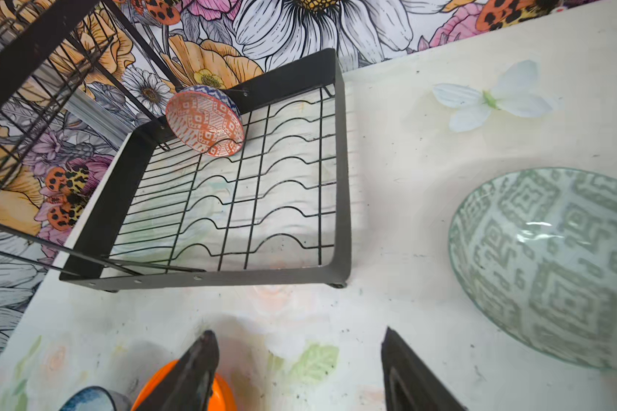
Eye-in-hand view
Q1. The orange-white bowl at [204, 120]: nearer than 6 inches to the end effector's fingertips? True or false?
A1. False

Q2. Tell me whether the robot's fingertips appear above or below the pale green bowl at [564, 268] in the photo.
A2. Below

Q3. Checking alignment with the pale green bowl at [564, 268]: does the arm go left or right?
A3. Right

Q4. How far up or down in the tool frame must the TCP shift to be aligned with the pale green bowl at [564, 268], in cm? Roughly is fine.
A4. 5 centimetres down

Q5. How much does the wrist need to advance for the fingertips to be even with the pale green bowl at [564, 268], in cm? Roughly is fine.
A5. 9 centimetres

